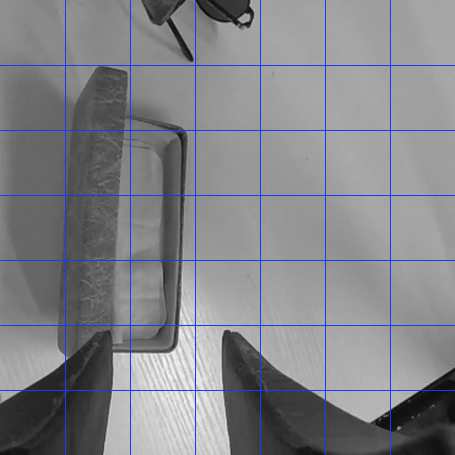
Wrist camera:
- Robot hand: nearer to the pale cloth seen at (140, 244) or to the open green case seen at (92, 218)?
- The open green case
